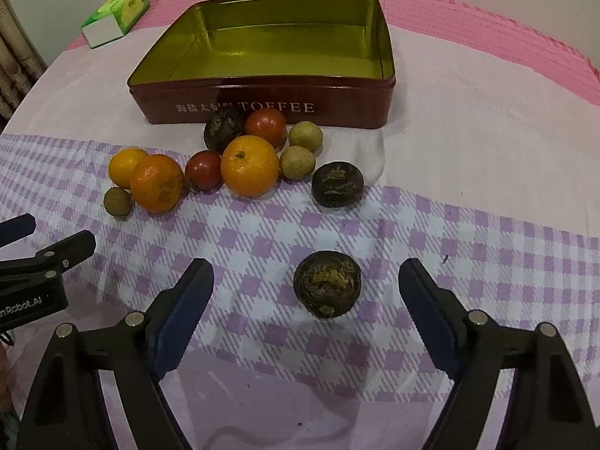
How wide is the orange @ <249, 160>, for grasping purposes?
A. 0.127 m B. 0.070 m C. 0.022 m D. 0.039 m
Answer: D
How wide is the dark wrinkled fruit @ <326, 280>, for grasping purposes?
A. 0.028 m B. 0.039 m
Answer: B
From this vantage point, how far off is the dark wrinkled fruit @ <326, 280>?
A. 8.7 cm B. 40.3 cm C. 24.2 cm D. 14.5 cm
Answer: D
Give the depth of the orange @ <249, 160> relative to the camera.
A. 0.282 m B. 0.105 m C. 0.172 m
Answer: C
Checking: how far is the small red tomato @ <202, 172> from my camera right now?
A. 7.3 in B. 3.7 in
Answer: A
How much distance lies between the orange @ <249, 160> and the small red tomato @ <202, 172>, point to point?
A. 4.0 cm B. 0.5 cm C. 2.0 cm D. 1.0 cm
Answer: A
